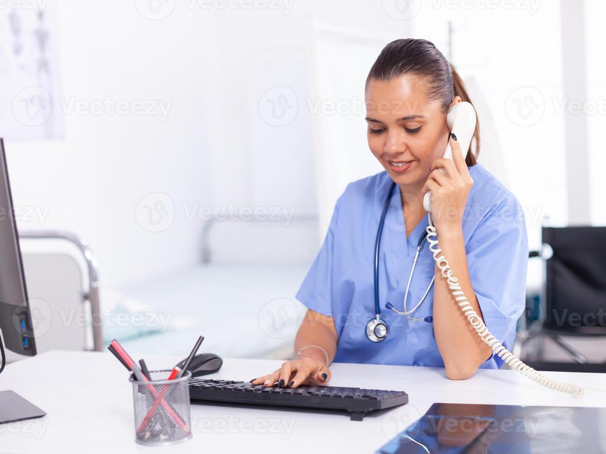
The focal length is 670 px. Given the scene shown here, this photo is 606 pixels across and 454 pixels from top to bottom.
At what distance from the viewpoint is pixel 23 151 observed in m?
3.17

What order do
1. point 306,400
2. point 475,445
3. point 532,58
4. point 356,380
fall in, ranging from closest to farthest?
1. point 475,445
2. point 306,400
3. point 356,380
4. point 532,58

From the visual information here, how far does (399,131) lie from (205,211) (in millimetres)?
3417

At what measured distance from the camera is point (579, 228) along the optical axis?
3.02 m

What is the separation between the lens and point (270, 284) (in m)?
3.69

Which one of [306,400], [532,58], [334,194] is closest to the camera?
[306,400]

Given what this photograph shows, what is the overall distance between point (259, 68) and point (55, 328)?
2650 millimetres

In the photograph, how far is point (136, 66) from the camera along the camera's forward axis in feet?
13.4

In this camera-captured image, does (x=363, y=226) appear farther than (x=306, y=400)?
Yes

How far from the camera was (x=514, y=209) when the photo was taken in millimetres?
1394

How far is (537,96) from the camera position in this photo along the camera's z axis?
372 cm

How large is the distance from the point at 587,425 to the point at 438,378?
34 centimetres

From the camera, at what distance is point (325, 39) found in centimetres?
264

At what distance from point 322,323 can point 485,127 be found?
1.33 meters

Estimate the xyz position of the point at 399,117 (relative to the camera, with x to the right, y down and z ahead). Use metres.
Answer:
(0.20, -0.23, 1.38)

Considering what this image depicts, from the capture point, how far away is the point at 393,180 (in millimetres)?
1512

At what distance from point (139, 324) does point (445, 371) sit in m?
1.79

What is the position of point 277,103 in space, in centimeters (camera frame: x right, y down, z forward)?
(-17, -83, 445)

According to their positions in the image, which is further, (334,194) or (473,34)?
(473,34)

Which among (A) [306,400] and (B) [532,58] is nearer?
(A) [306,400]

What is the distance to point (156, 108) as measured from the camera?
4.27 meters

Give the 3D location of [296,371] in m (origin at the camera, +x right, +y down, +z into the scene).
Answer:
(-0.01, 0.27, 1.22)

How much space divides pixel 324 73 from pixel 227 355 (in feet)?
3.94
